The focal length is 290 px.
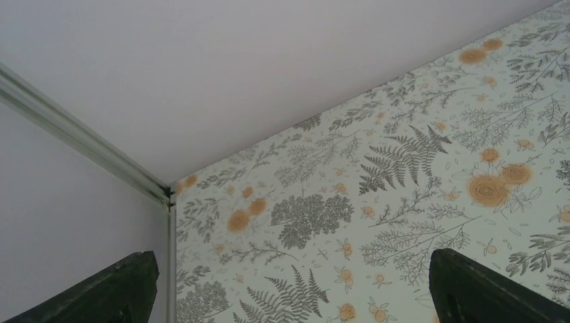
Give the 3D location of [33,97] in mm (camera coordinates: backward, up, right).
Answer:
(-400, 88, -350)

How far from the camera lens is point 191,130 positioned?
1.749 feet

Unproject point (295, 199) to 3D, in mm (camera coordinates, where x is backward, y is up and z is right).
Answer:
(-468, -62, 15)

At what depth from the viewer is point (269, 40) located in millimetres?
450

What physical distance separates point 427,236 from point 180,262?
0.38 metres

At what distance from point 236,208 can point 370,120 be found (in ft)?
0.90

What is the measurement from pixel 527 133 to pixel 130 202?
0.64 metres

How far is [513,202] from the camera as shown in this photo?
0.35 metres

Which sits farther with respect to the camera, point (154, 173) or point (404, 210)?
point (154, 173)

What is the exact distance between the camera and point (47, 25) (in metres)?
0.36

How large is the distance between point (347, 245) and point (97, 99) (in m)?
0.43

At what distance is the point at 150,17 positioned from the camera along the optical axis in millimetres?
380

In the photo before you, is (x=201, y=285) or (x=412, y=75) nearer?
(x=201, y=285)

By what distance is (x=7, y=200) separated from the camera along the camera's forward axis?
32.9 cm

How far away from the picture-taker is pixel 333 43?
479 mm

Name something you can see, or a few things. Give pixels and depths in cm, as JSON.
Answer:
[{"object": "metal frame post", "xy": [80, 138], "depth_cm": 45.7}]

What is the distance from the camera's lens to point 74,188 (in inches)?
16.73

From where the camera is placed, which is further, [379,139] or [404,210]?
[379,139]
